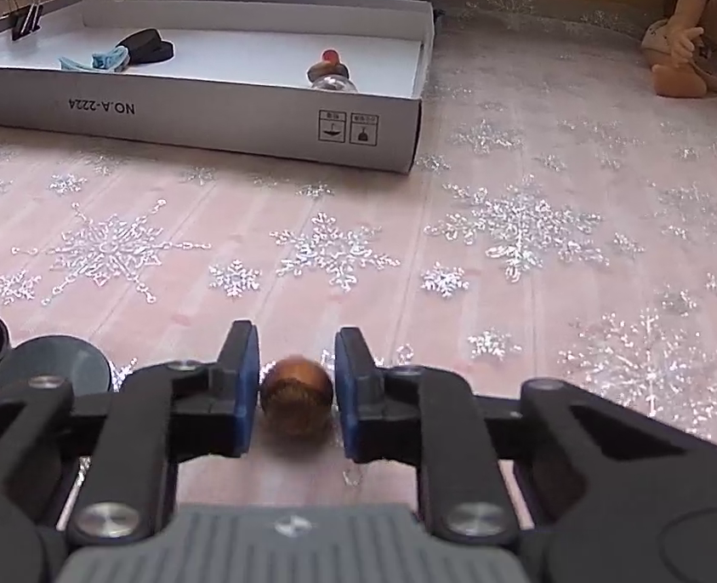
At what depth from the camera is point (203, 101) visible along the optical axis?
0.901 feet

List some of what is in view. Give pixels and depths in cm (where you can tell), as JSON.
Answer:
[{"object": "shallow white cardboard tray", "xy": [167, 125], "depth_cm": 28.4}, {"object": "small brown glossy ball", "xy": [297, 397], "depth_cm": 15.4}, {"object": "grey round disc", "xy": [53, 365]}]

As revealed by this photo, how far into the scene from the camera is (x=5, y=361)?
0.510 feet

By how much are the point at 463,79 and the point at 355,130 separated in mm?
154

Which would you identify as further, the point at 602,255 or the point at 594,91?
the point at 594,91

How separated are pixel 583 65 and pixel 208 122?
30.9 cm

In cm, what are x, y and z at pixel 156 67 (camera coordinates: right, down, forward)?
(-13.1, -14.4, 38.1)

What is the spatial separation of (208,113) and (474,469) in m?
0.244

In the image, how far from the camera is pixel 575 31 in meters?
0.507

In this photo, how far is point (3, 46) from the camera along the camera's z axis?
0.378 meters

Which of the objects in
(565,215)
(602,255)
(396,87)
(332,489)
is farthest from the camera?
(396,87)

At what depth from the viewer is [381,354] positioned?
0.630ft

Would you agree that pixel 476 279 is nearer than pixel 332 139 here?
Yes

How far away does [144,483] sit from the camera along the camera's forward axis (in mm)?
66

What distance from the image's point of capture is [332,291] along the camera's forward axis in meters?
0.215

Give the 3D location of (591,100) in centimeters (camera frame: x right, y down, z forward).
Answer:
(15.5, -11.9, 38.2)

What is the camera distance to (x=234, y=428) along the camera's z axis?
96 millimetres

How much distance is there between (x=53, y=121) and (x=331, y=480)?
24.1cm
